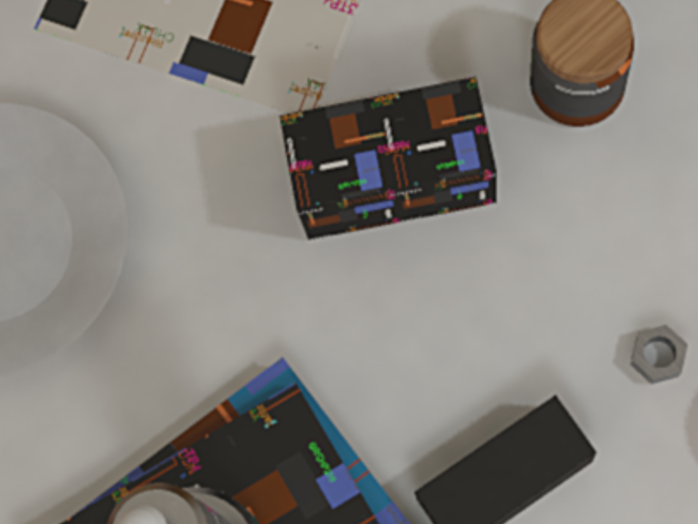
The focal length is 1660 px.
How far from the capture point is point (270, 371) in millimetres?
1064

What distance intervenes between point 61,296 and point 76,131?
112mm

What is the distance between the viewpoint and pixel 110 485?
3.542ft

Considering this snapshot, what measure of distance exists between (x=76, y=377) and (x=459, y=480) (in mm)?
267

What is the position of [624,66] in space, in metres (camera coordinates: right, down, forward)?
(0.174, -0.124, 1.042)

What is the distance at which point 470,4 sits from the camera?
114.4 centimetres

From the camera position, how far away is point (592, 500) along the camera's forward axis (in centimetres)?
105.2

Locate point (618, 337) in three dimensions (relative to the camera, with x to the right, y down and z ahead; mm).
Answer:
(174, 49, 1076)

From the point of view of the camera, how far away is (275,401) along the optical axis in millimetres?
1042

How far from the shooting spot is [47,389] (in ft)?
3.61

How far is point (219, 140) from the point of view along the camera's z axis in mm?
1133

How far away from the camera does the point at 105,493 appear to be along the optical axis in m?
1.05

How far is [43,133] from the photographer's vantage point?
3.701ft

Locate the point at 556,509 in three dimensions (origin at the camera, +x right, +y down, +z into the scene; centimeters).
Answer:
(13.1, 15.6, 105.2)
